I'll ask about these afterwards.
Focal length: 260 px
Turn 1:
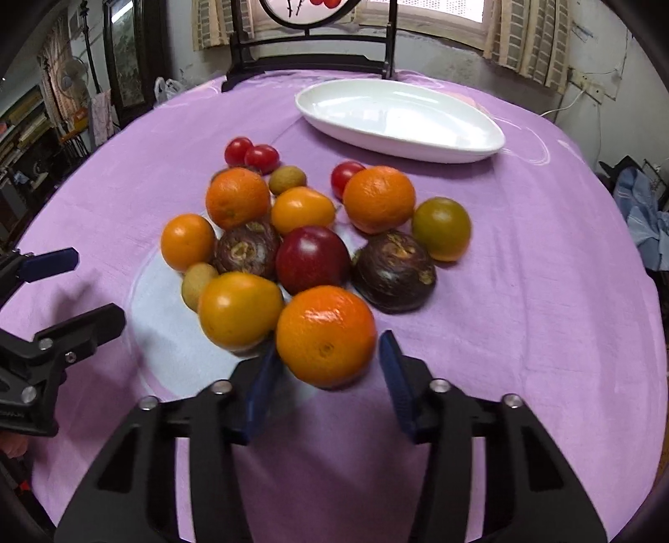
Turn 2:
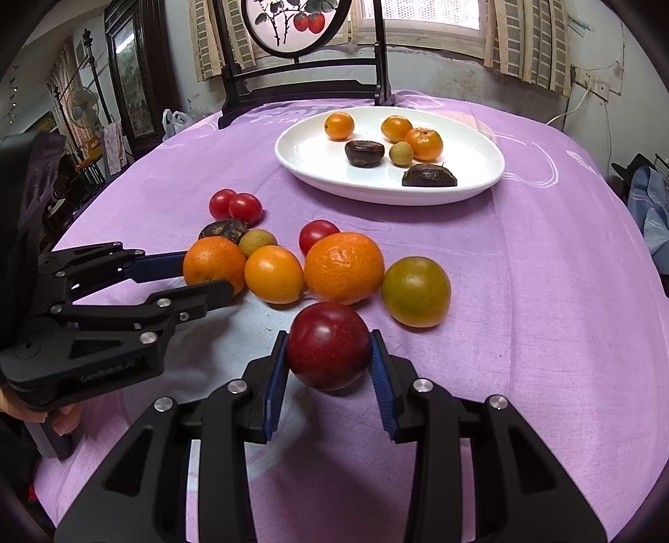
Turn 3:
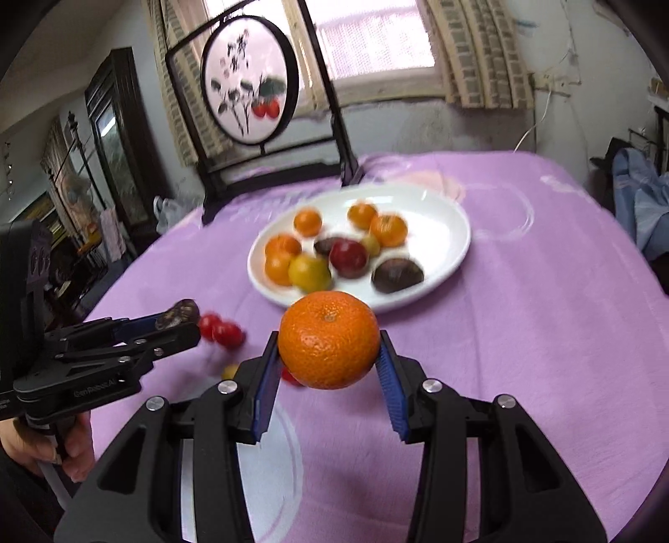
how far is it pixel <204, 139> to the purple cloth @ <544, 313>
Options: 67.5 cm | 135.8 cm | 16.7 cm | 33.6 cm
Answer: 135.8 cm
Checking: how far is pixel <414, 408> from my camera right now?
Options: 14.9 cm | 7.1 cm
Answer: 7.1 cm
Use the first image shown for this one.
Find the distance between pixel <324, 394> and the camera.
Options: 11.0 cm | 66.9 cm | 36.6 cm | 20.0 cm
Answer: 11.0 cm
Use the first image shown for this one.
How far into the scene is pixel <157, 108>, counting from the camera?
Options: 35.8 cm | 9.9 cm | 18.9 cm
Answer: 35.8 cm
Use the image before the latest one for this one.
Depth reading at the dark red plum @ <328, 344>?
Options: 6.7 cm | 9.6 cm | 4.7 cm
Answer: 9.6 cm
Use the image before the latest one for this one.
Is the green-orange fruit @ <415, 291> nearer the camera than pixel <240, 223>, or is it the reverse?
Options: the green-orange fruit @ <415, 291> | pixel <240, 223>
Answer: the green-orange fruit @ <415, 291>
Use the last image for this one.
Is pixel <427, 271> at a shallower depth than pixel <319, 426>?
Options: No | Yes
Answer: No
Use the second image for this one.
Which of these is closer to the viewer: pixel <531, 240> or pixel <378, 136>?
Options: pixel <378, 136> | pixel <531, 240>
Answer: pixel <531, 240>
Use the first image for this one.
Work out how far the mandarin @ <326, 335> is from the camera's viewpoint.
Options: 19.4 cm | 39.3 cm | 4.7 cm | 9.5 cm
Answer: 9.5 cm
